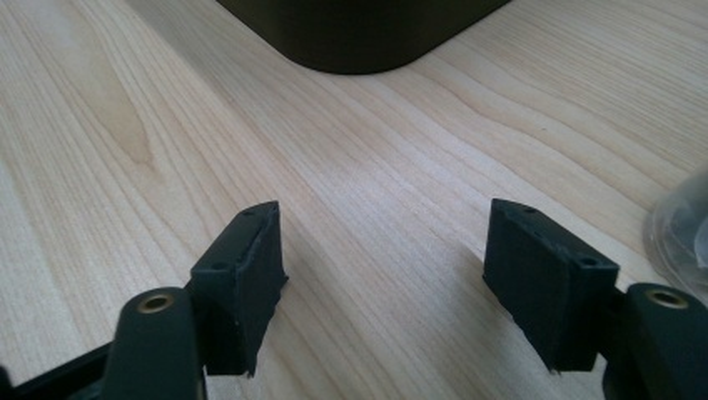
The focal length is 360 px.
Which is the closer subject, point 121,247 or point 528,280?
point 528,280

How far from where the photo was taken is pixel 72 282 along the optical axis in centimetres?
10.6

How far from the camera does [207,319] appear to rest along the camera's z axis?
2.45 inches

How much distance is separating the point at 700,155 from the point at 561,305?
110 mm

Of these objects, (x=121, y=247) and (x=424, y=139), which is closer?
(x=121, y=247)

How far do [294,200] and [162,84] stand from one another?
0.268 feet

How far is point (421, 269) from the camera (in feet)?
0.351

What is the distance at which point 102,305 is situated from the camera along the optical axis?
10.2 cm

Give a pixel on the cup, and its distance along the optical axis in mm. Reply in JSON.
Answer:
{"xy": [685, 225], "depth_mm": 103}

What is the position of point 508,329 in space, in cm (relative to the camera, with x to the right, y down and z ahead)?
(4.2, 3.5, 9.8)

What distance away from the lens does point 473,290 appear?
0.339 ft

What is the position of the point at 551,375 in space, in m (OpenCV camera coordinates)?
(0.050, 0.045, 0.092)

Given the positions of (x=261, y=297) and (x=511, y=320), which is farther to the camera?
(x=511, y=320)

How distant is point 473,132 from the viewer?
0.134 meters

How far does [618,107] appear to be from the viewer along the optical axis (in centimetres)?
14.0

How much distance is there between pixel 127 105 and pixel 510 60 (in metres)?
0.158

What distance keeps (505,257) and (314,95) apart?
9.6 centimetres

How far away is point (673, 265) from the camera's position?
104 millimetres
